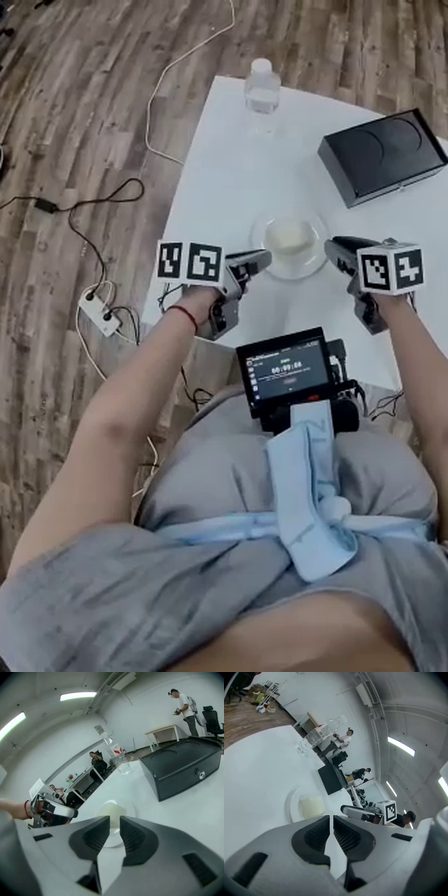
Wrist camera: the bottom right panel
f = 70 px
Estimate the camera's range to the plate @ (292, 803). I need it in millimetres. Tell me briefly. From the viewpoint of this photo, the plate @ (292, 803) is 132 millimetres away.
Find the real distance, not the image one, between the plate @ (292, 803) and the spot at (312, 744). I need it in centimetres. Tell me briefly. The estimated distance from the spot at (312, 744) to the plate @ (292, 803) is 22.5 centimetres.
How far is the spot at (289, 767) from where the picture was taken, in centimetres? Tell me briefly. The camera is separated from the spot at (289, 767) by 16.2 centimetres.
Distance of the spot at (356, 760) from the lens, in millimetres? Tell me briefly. In this image, the depth of the spot at (356, 760) is roughly 3880 millimetres.
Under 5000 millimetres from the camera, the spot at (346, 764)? yes
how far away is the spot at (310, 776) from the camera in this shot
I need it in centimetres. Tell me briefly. The distance between the lens and the spot at (310, 776) is 24.3 centimetres.
